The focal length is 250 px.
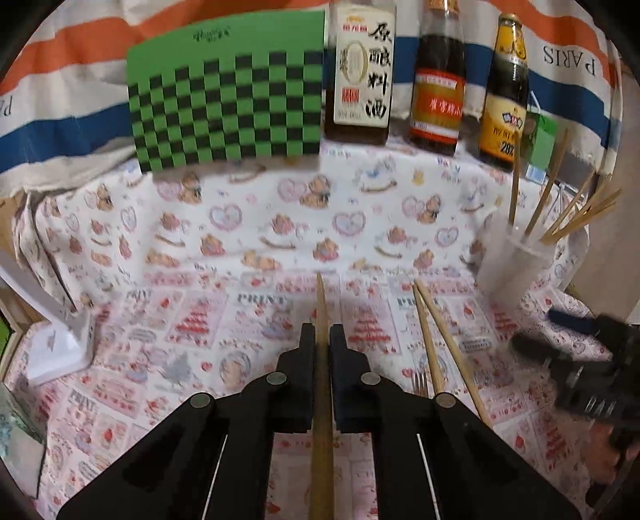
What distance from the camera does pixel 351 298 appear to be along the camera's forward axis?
264mm

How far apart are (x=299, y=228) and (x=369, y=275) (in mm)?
103

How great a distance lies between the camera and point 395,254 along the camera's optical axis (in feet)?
0.97

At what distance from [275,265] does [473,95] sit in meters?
0.35

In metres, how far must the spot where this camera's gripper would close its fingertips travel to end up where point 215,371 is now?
0.12

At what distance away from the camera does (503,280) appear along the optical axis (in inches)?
9.43

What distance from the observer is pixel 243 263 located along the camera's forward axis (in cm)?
28.7

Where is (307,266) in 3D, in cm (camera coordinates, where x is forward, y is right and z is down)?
(29.7, -1.4, -0.1)

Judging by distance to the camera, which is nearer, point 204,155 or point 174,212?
point 204,155

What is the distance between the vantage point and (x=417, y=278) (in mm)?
294

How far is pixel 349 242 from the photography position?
0.920 feet

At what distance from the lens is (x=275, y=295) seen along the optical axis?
264 millimetres

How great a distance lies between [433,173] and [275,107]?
17.2cm

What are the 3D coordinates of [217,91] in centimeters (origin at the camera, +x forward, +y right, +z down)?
(14.6, -8.0, -14.0)

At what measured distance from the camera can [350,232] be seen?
10.70 inches

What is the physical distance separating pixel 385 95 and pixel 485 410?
31.2 centimetres

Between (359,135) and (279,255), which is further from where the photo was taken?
(279,255)

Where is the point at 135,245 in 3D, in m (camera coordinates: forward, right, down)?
(0.241, -0.227, -0.027)

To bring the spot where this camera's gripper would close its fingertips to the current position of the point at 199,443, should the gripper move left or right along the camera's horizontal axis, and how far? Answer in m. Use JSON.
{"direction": "left", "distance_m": 0.031}

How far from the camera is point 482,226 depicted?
27.6 centimetres

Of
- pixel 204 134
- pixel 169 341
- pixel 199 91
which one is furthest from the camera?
pixel 169 341

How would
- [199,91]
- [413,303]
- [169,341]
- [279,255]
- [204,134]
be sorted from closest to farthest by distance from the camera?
[199,91]
[204,134]
[169,341]
[413,303]
[279,255]

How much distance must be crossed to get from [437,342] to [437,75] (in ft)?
0.94

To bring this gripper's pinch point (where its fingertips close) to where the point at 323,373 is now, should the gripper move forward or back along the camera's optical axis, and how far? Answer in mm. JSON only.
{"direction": "back", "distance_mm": 36}

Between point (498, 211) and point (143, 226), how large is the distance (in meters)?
0.45

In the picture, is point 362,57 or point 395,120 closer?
point 362,57

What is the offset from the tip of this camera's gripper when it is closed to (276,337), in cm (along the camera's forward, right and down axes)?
(9.0, -3.9, 3.0)
